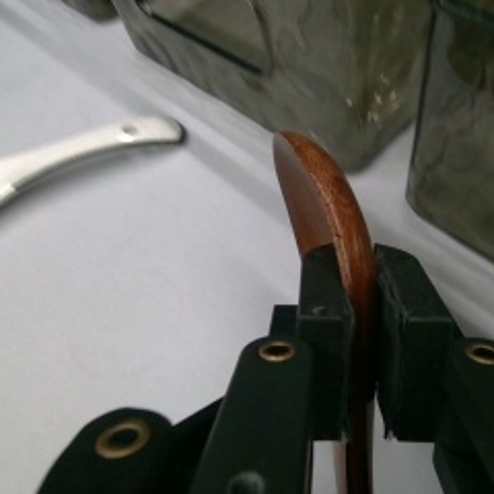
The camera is 0.13m above the work surface.
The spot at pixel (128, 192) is 0.00m above the work surface.
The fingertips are 0.03m off the work surface.
